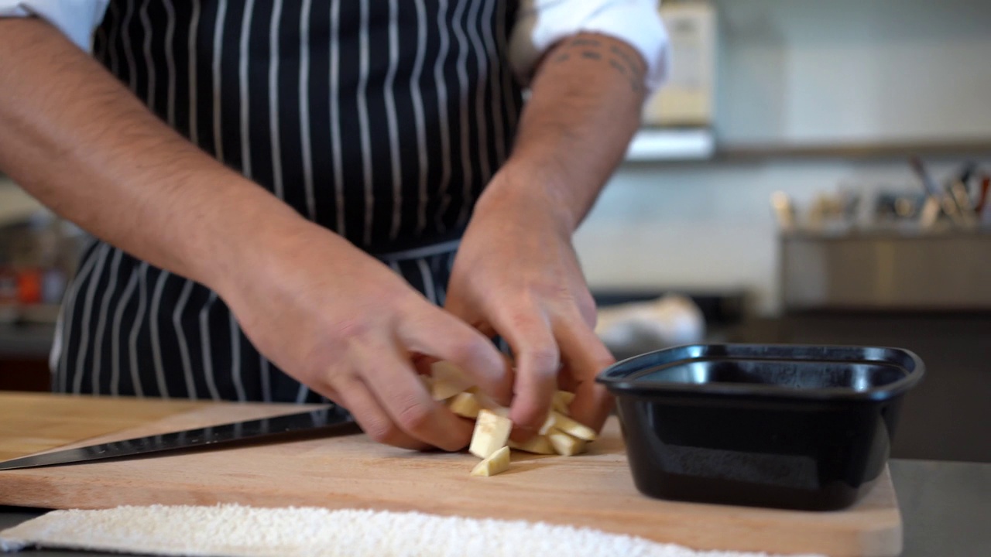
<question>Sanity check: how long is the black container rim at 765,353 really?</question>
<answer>Around 17.3 centimeters.</answer>
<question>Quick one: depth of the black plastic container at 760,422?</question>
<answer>Around 68.2 centimeters.</answer>
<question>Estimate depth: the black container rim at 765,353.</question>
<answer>Around 78.9 centimeters.</answer>
